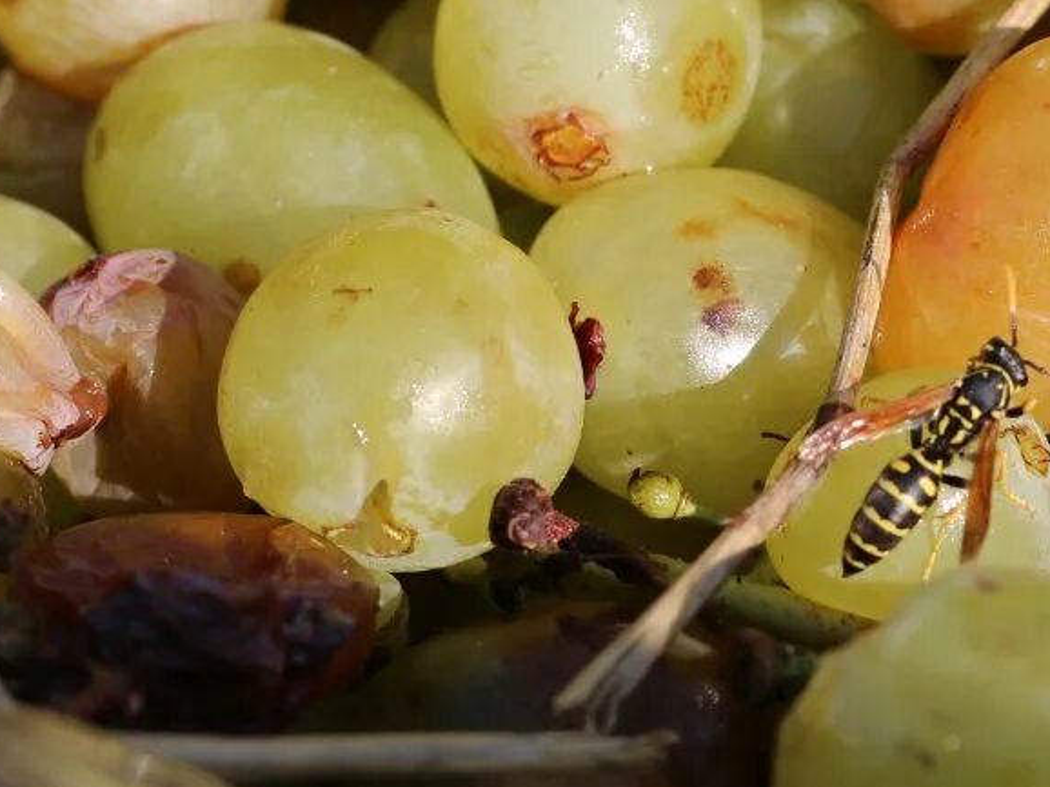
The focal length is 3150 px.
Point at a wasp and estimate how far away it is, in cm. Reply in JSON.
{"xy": [941, 449], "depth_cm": 16.8}
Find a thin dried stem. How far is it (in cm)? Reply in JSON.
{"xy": [869, 297], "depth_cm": 17.9}
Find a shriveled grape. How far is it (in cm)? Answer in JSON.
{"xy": [1001, 771], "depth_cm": 14.3}
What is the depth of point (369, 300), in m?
0.169
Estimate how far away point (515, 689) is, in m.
0.167
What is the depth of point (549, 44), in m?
0.184
